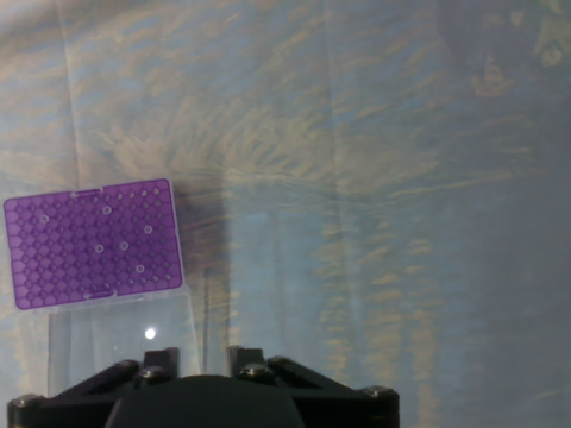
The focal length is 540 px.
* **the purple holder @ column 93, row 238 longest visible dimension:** 11.8 centimetres
